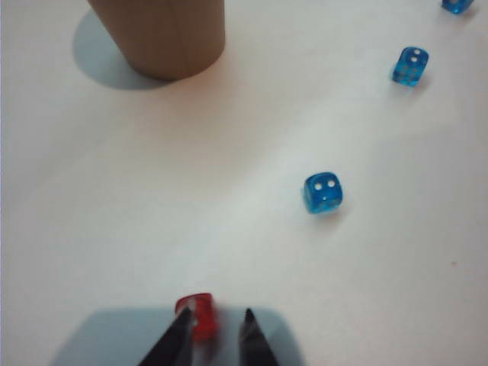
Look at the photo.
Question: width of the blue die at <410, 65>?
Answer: 1.1 cm.

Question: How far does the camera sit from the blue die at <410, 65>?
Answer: 14.8 cm.

